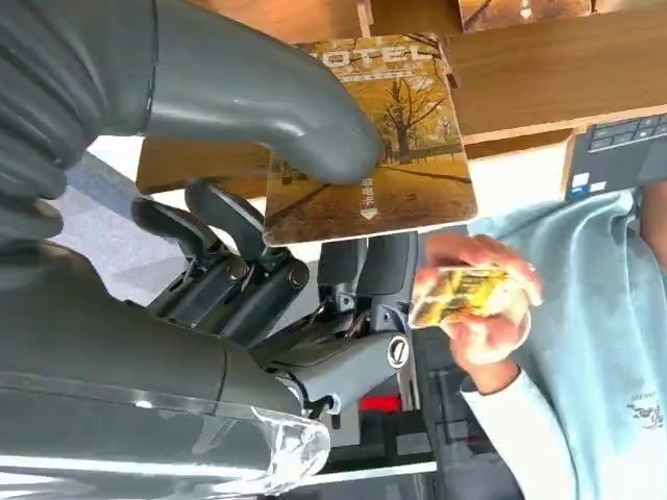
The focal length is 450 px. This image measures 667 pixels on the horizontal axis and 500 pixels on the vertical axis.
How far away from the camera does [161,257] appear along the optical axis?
7.530 feet

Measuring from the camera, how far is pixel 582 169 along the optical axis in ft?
1.550

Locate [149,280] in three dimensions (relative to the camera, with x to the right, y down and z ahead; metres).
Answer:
(-0.997, 0.168, 2.535)

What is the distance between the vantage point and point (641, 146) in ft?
1.443

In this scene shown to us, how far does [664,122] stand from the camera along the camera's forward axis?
0.404 meters

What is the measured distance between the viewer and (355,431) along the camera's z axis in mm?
974

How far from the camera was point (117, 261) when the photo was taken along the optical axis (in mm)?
2303

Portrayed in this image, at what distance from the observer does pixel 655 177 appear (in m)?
0.495

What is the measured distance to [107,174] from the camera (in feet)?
5.563

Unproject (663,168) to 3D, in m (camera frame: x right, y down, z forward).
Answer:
(0.372, -0.092, 0.478)

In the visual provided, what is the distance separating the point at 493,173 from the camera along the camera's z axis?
0.488 m

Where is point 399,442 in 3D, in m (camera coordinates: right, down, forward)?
(0.149, 0.431, 0.995)
